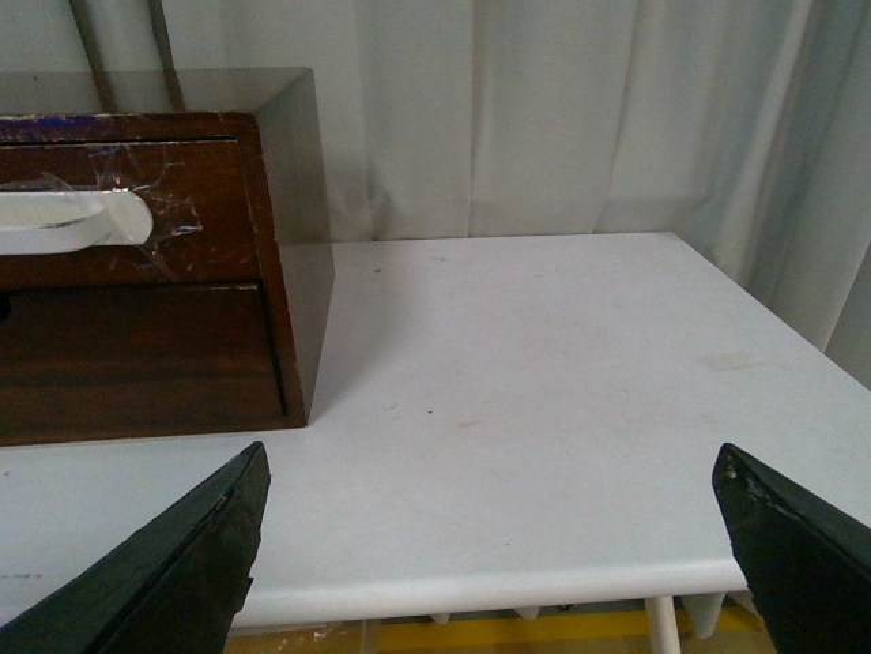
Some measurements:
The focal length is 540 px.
Q1. Moving forward 350mm along where it's aimed, does the hand stay short of the handle located at (x=41, y=221)?
A: No
B: Yes
A1. A

Q2. Does the handle located at (x=41, y=221) lie left or right of the jaws?
A: right
B: left
A2. B

